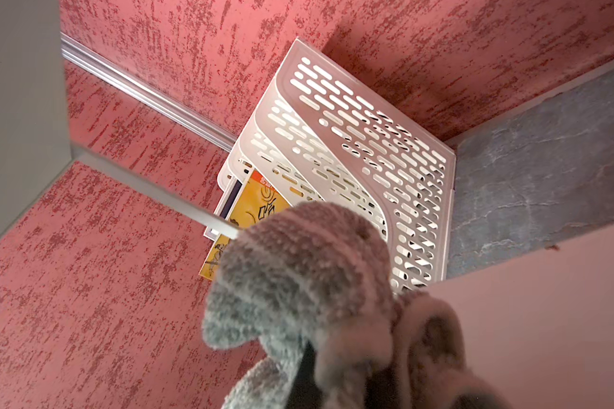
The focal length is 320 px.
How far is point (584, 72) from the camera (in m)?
0.374
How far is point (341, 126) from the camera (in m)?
0.375
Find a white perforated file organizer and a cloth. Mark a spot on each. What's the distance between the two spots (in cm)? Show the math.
White perforated file organizer: at (333, 145), depth ≈ 36.0 cm
Cloth: at (302, 278), depth ≈ 7.7 cm
Offset in the image plane ≈ 4.6 cm
Depth offset = 36.0 - 7.7 = 28.3 cm
Distance = √(offset in the image plane² + depth offset²) = √(4.6² + 28.3²) = 28.7 cm
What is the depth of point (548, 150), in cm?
34.1
